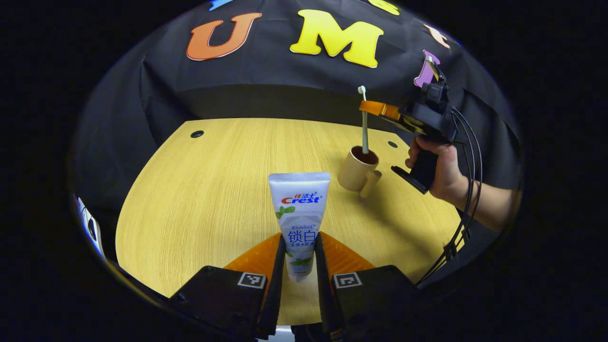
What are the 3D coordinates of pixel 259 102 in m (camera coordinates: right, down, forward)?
(-0.194, -0.354, 0.573)

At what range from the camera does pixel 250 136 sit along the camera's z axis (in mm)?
526

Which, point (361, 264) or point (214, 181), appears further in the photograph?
point (214, 181)

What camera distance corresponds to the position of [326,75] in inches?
19.69

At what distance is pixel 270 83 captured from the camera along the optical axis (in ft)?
1.681

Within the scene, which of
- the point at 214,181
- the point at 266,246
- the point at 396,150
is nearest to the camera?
the point at 266,246

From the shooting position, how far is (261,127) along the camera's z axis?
0.578 m

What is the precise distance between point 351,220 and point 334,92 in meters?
0.582

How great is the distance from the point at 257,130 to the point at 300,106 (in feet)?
0.750

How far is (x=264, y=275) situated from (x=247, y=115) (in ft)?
2.300

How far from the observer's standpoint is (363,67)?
47.0 centimetres

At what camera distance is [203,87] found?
1.449ft

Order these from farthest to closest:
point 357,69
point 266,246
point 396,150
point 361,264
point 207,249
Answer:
point 396,150, point 357,69, point 207,249, point 266,246, point 361,264

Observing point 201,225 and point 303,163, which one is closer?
point 201,225

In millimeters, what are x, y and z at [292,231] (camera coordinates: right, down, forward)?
(-9, 52, 114)

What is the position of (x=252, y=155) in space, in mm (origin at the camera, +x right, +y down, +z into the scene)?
(-159, -66, 450)

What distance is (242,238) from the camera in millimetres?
267

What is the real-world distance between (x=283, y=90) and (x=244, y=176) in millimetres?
444

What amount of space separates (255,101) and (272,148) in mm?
294

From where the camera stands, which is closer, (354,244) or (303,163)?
(354,244)

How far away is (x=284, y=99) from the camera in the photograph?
0.582 m

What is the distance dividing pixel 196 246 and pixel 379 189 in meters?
0.513

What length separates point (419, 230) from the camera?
325 millimetres
